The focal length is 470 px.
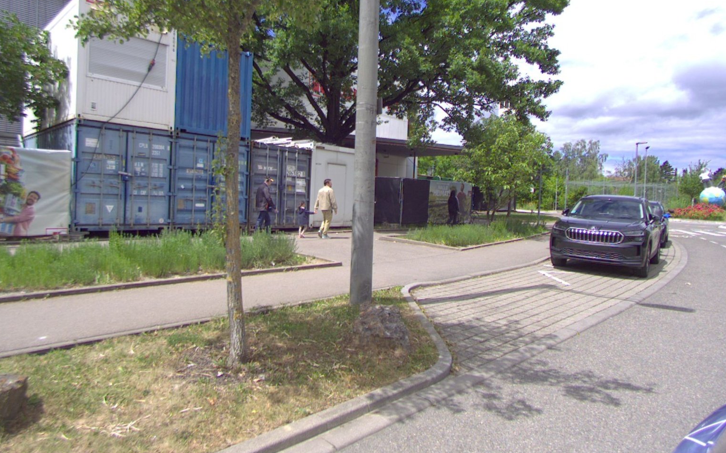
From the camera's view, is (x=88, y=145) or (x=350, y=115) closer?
(x=88, y=145)

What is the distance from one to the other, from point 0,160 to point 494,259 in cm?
1096

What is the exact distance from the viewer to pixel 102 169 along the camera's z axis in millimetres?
10904

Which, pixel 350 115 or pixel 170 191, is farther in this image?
pixel 350 115

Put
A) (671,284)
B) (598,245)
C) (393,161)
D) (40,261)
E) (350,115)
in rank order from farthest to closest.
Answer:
(393,161)
(350,115)
(598,245)
(671,284)
(40,261)

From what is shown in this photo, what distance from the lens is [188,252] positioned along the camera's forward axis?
295 inches

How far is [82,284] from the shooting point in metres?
5.90

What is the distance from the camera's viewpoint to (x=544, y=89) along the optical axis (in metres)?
19.2

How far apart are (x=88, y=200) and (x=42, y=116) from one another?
376 cm

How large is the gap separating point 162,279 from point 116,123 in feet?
21.3

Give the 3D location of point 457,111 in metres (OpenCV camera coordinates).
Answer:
(4.04, -4.78, 20.54)

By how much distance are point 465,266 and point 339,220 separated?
777cm

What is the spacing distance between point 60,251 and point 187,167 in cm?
604

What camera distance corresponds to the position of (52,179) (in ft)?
33.1

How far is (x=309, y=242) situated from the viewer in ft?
40.0

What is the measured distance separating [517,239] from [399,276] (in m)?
8.55

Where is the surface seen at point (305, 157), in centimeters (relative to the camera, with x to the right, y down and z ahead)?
(-195, -224, 1562)

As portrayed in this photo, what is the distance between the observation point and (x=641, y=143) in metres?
32.0

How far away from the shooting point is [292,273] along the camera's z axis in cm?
783

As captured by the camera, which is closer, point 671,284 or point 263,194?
point 671,284

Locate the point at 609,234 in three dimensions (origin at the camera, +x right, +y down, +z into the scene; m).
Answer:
(4.96, 0.14, 10.06)

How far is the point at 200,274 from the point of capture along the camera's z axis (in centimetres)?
690

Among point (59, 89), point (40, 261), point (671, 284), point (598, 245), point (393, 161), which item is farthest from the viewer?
point (393, 161)
